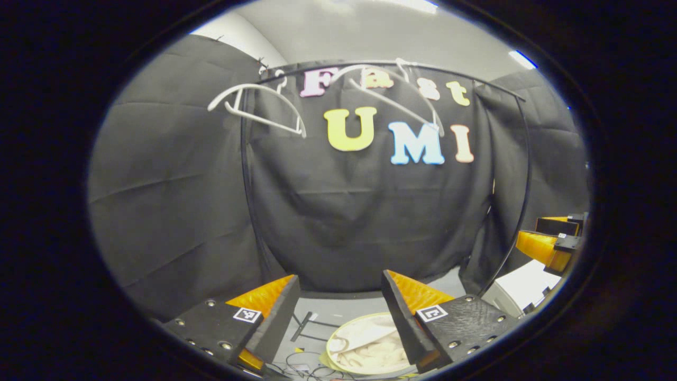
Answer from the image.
Pixel (374, 107) closer than 180 cm to the lens?

yes

Distance of pixel (445, 206) from the lens?

The depth at pixel (445, 206) is 85.3 cm.

Determine the additional camera distance of pixel (269, 117) over pixel (207, 265).

Pixel (269, 117) is more remote from the camera than pixel (207, 265) by 37.3 cm.

